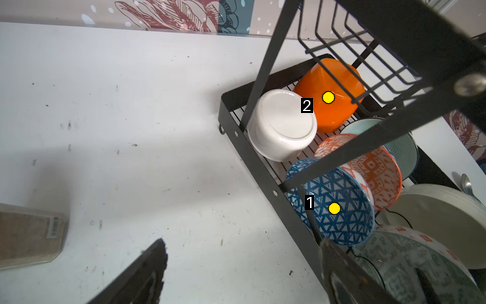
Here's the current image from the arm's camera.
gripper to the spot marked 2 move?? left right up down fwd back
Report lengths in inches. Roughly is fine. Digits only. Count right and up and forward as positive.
[+6, +1, +8]

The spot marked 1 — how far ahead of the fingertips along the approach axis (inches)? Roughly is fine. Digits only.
5

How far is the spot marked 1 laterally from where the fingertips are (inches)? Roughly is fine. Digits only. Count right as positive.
+5

